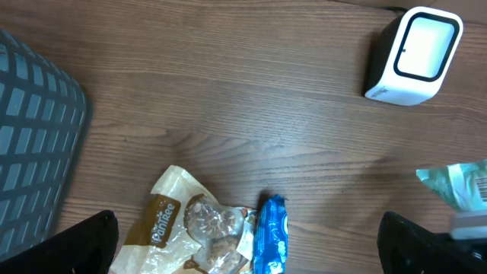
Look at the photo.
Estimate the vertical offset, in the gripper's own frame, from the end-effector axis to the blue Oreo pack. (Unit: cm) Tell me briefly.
20.5 cm down in the wrist view.
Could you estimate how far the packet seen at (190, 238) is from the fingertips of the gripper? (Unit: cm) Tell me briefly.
I estimate 28.6 cm.
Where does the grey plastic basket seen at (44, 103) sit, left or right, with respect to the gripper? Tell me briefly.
Left, as far as I can tell.
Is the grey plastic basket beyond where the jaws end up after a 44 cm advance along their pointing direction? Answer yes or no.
no
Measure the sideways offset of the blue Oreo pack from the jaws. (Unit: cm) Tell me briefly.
My estimate is 3.7 cm to the right.
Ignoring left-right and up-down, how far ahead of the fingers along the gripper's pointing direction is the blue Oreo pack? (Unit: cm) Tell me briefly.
It's 18.2 cm.
